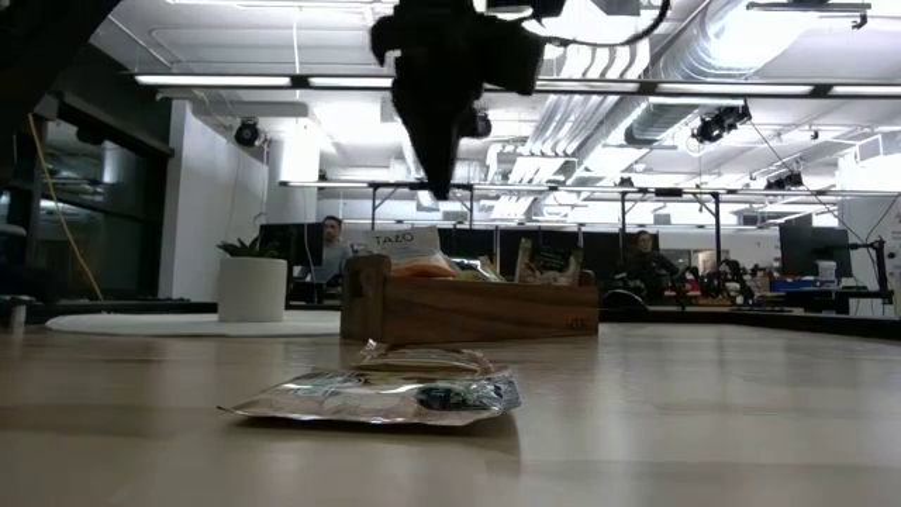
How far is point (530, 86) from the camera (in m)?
0.361
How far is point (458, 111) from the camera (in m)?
0.338
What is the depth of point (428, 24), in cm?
26.8
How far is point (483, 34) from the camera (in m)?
0.333
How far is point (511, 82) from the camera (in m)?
0.368
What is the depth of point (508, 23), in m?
0.335
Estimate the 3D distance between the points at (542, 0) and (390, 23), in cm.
16.1
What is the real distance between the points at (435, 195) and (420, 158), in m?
0.030
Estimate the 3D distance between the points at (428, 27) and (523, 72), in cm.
10.3
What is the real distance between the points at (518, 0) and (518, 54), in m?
0.069
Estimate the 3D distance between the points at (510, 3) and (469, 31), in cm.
6.7
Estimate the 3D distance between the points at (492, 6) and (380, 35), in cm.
14.8
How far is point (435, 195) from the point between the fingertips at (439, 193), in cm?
0.4
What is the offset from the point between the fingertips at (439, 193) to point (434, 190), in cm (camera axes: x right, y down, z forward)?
-0.4, -0.2, -0.4
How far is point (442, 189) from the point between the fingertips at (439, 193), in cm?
0.6
